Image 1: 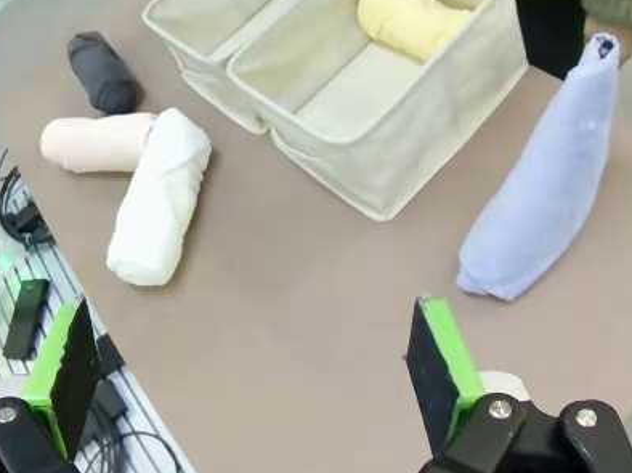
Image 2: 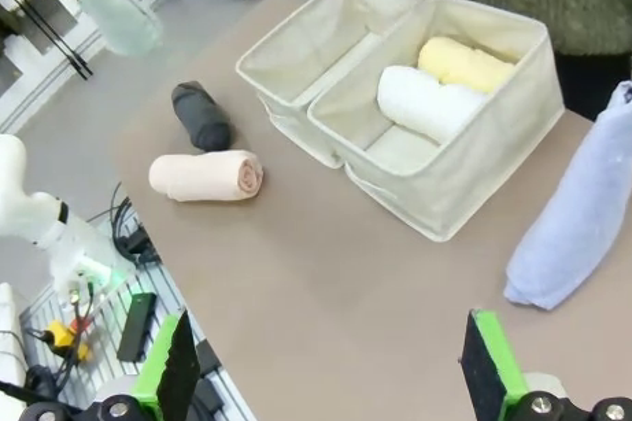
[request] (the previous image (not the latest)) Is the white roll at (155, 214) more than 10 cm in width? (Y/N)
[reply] N.
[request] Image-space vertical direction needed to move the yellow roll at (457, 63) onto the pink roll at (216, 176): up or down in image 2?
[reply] Down.
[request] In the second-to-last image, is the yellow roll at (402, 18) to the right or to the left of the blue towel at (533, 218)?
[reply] Left.
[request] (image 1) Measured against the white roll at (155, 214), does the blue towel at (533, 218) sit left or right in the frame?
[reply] Right.
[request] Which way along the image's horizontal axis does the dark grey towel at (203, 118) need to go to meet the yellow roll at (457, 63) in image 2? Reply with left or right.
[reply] Right.
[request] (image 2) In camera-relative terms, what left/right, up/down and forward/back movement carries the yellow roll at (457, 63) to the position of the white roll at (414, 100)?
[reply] Left 6.4 cm, down 5.6 cm and back 0.1 cm.
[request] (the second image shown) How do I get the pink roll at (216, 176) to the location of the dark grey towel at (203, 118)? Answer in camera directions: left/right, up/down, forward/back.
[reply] Left 4.7 cm, up 10.9 cm and forward 10.9 cm.
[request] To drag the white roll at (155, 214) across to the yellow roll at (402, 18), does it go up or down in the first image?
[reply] Up.
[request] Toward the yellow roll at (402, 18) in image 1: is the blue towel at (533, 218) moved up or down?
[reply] Up.
